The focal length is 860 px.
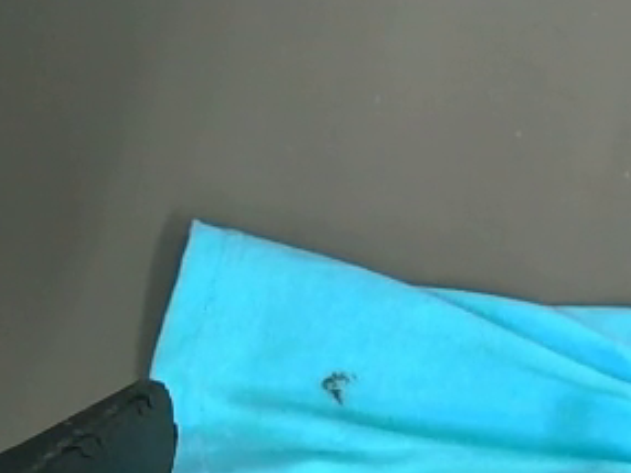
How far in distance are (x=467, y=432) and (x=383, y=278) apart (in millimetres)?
68

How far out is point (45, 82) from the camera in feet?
0.981

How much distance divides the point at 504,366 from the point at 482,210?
2.53 inches

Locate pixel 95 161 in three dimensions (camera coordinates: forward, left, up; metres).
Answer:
(0.301, 0.073, 0.025)

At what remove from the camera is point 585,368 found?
34.0 centimetres

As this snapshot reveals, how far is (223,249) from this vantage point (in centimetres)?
30.1

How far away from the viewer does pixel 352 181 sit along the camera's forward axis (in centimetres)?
33.0

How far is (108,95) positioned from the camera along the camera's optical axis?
1.001ft

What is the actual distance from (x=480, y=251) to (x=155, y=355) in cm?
13.5

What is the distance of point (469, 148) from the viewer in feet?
1.147

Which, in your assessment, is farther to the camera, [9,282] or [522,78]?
[522,78]

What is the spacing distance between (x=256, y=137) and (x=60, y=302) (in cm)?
8.9

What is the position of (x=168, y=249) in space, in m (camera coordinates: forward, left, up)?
(0.304, 0.050, -0.005)

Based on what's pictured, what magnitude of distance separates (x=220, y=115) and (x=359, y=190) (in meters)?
0.058

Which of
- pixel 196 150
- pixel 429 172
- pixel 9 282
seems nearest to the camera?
pixel 9 282

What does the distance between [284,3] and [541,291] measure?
0.154 m

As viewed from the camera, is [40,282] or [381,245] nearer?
[40,282]

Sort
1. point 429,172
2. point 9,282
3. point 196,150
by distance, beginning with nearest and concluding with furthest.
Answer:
1. point 9,282
2. point 196,150
3. point 429,172

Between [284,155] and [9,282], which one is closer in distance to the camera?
[9,282]

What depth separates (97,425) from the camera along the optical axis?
4.85 inches

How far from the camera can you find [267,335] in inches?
11.95

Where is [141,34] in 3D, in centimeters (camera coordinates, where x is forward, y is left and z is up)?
(31.2, 6.0, 7.0)

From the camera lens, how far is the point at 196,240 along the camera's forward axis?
29.9cm
